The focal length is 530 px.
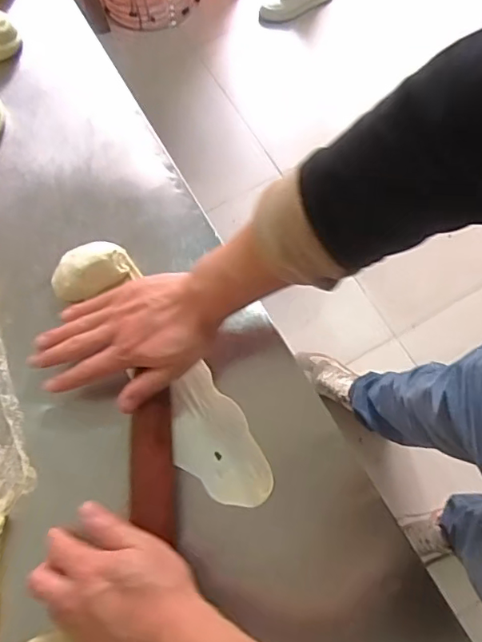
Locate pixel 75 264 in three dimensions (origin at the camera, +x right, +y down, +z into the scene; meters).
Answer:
(-0.174, -0.061, 0.562)

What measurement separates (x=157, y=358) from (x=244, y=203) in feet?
3.816

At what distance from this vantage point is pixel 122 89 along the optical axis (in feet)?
2.214

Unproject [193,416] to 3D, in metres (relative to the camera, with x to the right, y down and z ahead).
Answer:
(-0.048, 0.095, 0.544)

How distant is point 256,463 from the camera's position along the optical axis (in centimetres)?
54.1

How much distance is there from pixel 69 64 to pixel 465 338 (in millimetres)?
1199

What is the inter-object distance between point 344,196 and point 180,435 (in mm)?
297

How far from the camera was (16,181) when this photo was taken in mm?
646

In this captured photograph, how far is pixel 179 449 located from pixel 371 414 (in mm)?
780

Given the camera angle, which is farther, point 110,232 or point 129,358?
point 110,232

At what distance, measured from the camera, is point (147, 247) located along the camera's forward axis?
2.011ft

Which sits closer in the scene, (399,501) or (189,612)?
(189,612)

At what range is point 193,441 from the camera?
1.767 feet

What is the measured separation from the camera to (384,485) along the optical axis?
4.247 feet

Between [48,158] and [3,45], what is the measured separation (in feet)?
0.625

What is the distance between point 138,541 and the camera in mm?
461

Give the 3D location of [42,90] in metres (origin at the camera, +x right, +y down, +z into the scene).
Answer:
(-0.257, -0.300, 0.676)

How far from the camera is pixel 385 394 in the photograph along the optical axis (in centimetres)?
114.3

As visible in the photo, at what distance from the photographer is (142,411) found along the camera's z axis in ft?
1.656

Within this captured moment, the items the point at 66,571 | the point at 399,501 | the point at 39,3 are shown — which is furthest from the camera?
the point at 399,501

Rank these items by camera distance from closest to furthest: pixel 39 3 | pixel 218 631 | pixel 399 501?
pixel 218 631 → pixel 39 3 → pixel 399 501

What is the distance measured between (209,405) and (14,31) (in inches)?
22.41

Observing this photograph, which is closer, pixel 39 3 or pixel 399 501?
pixel 39 3
